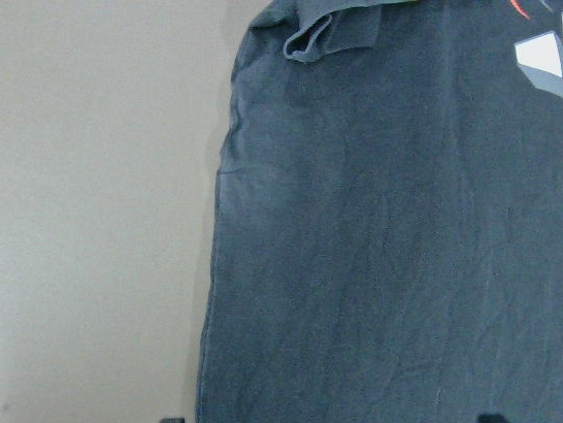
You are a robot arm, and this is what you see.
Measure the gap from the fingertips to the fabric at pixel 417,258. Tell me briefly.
From the fingertips, the distance to the fabric at pixel 417,258 comes to 155 millimetres.

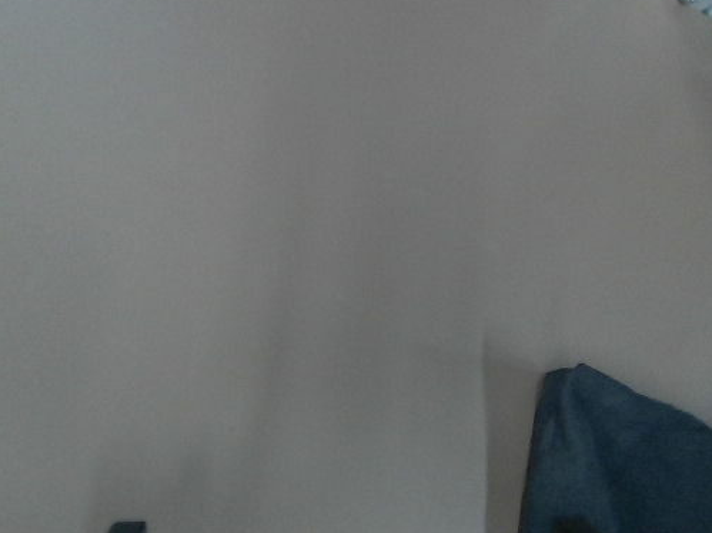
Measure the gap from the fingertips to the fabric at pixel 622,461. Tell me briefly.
From the fingertips, the distance to the fabric at pixel 622,461 comes to 157 millimetres.

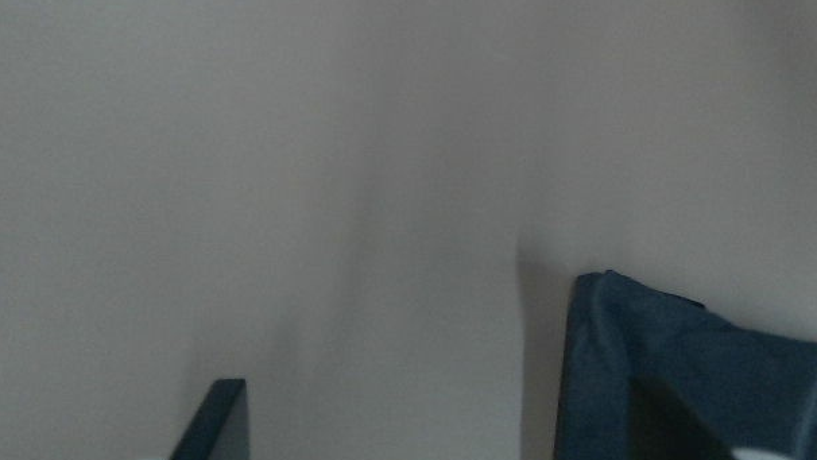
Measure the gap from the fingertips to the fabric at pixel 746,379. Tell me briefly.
From the fingertips, the distance to the fabric at pixel 746,379 comes to 163 millimetres.

